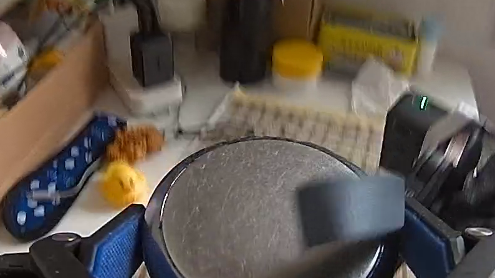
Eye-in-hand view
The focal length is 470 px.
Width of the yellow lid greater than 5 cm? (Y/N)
Y.
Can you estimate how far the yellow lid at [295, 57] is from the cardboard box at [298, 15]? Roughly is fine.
About 6 cm.
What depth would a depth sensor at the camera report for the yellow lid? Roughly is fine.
About 61 cm.
